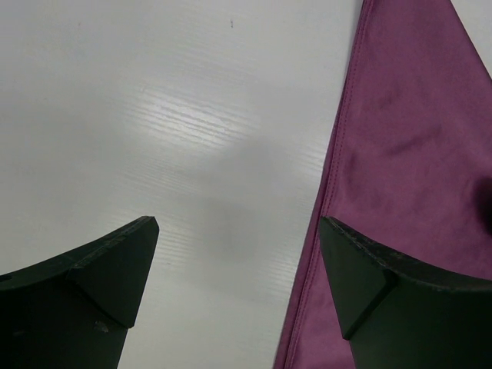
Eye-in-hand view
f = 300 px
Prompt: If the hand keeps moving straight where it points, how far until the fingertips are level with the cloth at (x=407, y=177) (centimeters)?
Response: 8.6

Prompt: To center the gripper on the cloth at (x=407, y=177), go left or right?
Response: right

